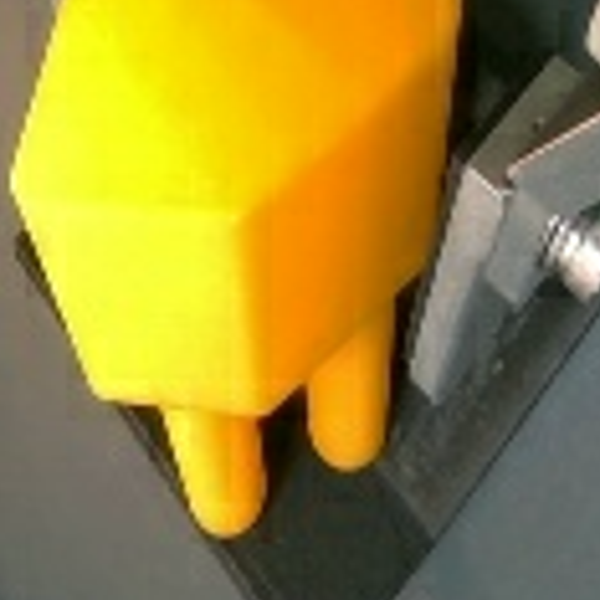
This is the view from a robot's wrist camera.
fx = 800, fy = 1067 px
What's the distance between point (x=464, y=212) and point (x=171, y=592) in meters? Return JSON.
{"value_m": 0.161}
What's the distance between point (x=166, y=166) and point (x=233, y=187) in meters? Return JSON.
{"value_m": 0.009}
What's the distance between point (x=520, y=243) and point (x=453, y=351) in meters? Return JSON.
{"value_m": 0.023}
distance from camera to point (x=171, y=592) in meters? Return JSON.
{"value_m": 0.245}
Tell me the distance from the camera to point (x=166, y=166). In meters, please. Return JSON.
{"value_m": 0.104}
